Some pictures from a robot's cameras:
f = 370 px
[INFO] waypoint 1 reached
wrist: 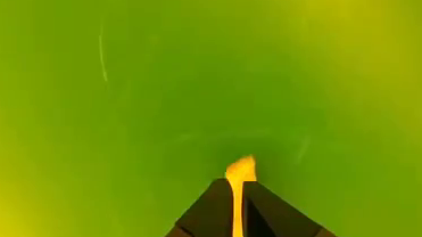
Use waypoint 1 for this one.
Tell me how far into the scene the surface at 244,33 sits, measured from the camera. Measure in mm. around 142mm
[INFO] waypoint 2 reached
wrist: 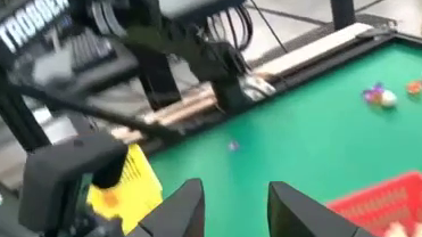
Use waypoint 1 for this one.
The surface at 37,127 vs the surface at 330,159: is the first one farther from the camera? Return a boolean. true
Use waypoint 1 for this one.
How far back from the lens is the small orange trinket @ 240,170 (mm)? around 143mm
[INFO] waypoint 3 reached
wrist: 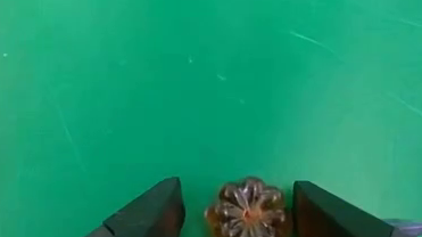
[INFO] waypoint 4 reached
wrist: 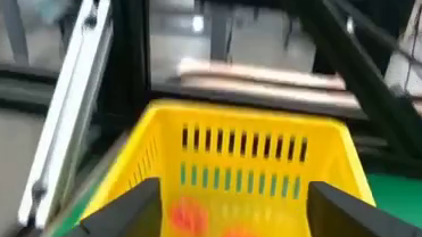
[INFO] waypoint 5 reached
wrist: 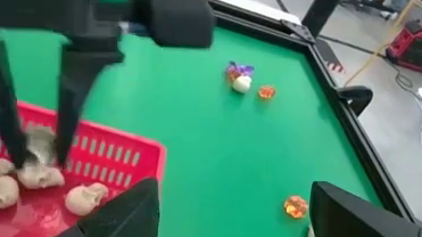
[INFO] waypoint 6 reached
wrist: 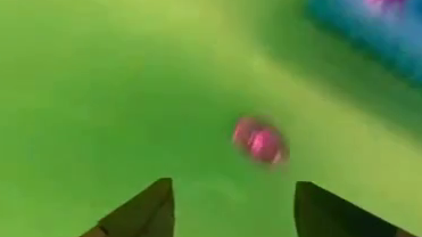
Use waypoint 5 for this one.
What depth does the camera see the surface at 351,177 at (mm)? around 467mm
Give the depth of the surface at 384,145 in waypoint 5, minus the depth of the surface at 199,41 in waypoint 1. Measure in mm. 2187mm
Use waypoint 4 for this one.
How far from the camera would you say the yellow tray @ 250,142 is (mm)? around 210mm
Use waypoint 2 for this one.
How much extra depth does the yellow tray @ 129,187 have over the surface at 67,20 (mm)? around 273mm
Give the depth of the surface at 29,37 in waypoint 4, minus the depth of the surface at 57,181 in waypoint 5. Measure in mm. 1879mm
